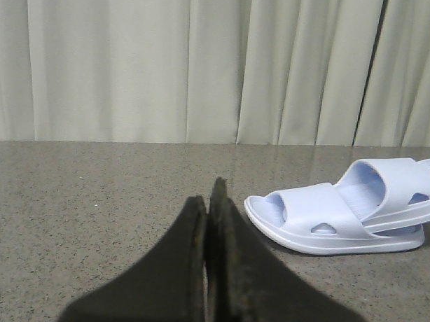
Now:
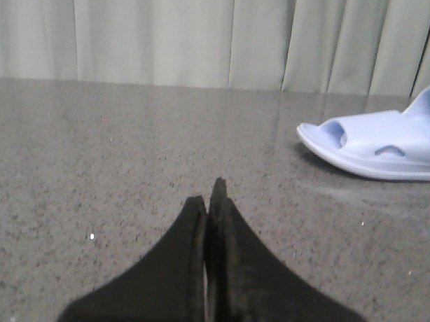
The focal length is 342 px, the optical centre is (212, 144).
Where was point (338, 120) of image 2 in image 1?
[280, 192]
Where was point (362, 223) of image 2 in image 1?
hidden
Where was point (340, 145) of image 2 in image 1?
[282, 219]
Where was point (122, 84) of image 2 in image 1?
[81, 141]
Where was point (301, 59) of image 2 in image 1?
[253, 115]
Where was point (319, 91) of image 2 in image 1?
[271, 143]
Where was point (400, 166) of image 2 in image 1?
[333, 242]
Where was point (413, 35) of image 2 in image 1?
[352, 92]
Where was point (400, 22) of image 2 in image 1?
[340, 81]
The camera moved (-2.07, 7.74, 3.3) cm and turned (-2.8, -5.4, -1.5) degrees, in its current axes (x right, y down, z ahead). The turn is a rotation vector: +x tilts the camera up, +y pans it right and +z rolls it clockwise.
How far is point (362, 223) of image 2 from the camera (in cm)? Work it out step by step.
Same point in image 1: hidden, so can't triangulate
Depth ≈ 30.4 cm
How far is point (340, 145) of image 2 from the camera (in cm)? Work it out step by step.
Same point in image 1: (282, 219)
Lens distortion: small
With the camera's turn undone = (282, 219) rotated by (2.8, 5.4, 1.5) degrees = (314, 205)
Disparity in y = 205 − 145 = 60 px
Pixels from centre = 205 − 144 = 61 px
Depth = (focal length × move down − pixels from centre × move ahead) ÷ disparity = (342 × 7.74 − 61 × 3.3) ÷ 60 = (2647.08 − 201.3) ÷ 60 = 2445.78 ÷ 60 = 40.8 cm
